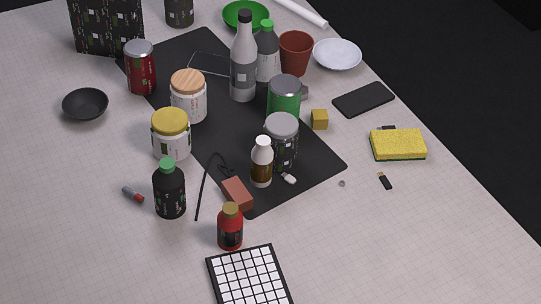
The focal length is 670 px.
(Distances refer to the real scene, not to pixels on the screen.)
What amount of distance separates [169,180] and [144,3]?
2.381 ft

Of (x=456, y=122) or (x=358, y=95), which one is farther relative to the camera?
(x=456, y=122)

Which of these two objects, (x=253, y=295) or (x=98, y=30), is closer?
(x=253, y=295)

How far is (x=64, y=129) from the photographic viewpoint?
146.7 cm

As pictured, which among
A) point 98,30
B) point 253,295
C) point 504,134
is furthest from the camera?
point 504,134

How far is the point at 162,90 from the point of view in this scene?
1570mm

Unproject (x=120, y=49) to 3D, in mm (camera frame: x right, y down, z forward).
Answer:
(-362, -248, 1613)

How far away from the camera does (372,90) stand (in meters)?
1.598

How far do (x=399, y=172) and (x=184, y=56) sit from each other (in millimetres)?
606

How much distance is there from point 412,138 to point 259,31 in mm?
417

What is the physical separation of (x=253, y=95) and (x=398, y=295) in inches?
23.10

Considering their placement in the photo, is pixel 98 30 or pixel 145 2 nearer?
pixel 98 30

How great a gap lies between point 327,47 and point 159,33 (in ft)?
1.414

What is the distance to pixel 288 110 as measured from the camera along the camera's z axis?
1454 millimetres

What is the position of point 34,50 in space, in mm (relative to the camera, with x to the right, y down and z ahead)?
(-579, -250, 1642)

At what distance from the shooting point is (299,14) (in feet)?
5.849

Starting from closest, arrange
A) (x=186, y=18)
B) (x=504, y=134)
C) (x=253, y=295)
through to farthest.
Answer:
(x=253, y=295)
(x=186, y=18)
(x=504, y=134)

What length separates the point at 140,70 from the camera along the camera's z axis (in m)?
1.492

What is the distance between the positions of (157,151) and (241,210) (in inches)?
8.81

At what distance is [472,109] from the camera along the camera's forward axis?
2.689 metres

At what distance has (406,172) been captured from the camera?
1439 mm

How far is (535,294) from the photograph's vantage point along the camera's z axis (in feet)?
4.101

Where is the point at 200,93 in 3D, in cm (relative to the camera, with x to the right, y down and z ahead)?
(-15.2, -12.7, 144.1)
